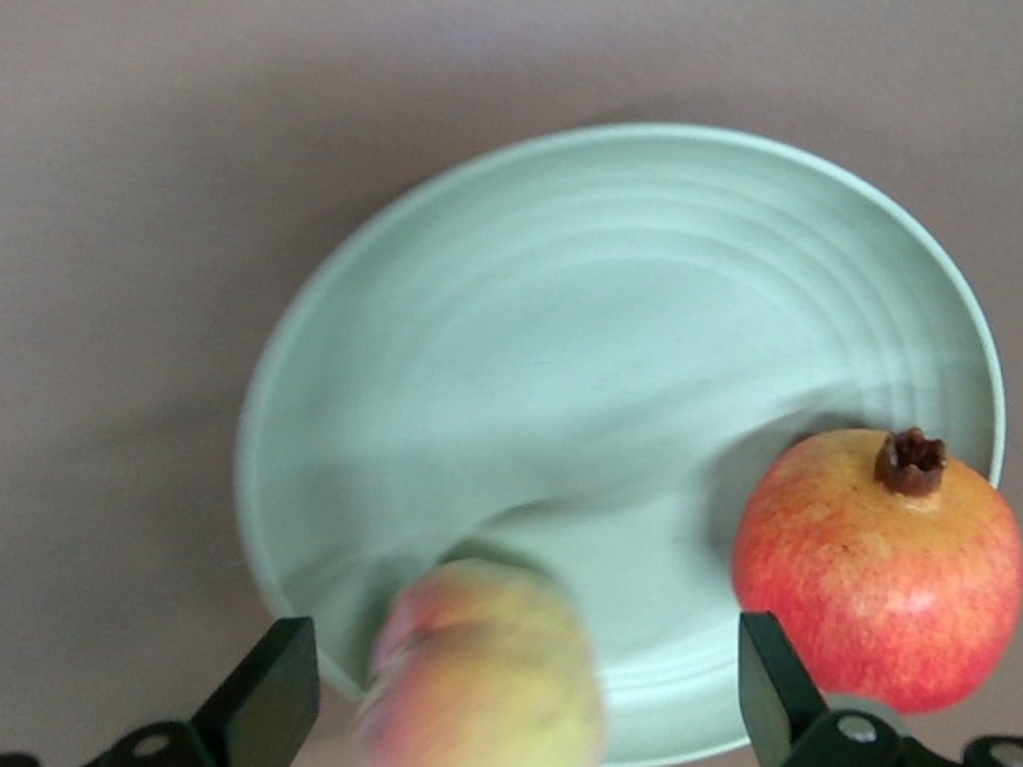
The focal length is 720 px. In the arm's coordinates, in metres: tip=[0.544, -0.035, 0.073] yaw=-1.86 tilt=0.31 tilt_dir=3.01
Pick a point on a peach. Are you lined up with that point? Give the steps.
Peach: pixel (480, 690)
Where the gripper would land: (528, 463)
Error right in the image ~ -0.014 m
Error up in the image ~ -0.033 m
Image right, in the arm's axes = (cos(yaw), sin(yaw)) = (cos(-1.86), sin(-1.86)) = (-0.285, -0.958)
Image up, in the arm's axes = (-sin(yaw), cos(yaw)) = (0.958, -0.285)
Move = error right * image right + error up * image up = -0.014 * (-0.285, -0.958) + (-0.033) * (0.958, -0.285) = (-0.028, 0.023) m
Target = tip + move = (0.544, -0.035) + (-0.028, 0.023) = (0.516, -0.012) m
Distance to move = sqrt((-0.028)**2 + 0.023**2) = 0.036 m
Lined up (within 0.02 m)? 0.036 >= 0.02, so no
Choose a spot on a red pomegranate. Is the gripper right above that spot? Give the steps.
Red pomegranate: pixel (877, 570)
Where the gripper would land: (528, 463)
Error right in the image ~ 0.087 m
Error up in the image ~ 0.004 m
Image right, in the arm's axes = (cos(yaw), sin(yaw)) = (cos(-1.86), sin(-1.86)) = (-0.285, -0.958)
Image up, in the arm's axes = (-sin(yaw), cos(yaw)) = (0.958, -0.285)
Move = error right * image right + error up * image up = 0.087 * (-0.285, -0.958) + 0.004 * (0.958, -0.285) = (-0.021, -0.084) m
Target = tip + move = (0.544, -0.035) + (-0.021, -0.084) = (0.523, -0.119) m
Distance to move = sqrt((-0.021)**2 + (-0.084)**2) = 0.087 m
Lined up (within 0.02 m)? 0.087 >= 0.02, so no
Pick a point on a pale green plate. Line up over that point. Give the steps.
Pale green plate: pixel (591, 329)
Where the gripper would land: (528, 463)
Error right in the image ~ 0.020 m
Error up in the image ~ 0.046 m
Image right, in the arm's axes = (cos(yaw), sin(yaw)) = (cos(-1.86), sin(-1.86)) = (-0.285, -0.958)
Image up, in the arm's axes = (-sin(yaw), cos(yaw)) = (0.958, -0.285)
Move = error right * image right + error up * image up = 0.020 * (-0.285, -0.958) + 0.046 * (0.958, -0.285) = (0.038, -0.032) m
Target = tip + move = (0.544, -0.035) + (0.038, -0.032) = (0.582, -0.067) m
Distance to move = sqrt(0.038**2 + (-0.032)**2) = 0.050 m
Lined up before the move (within 0.02 m)? 0.050 >= 0.02, so no
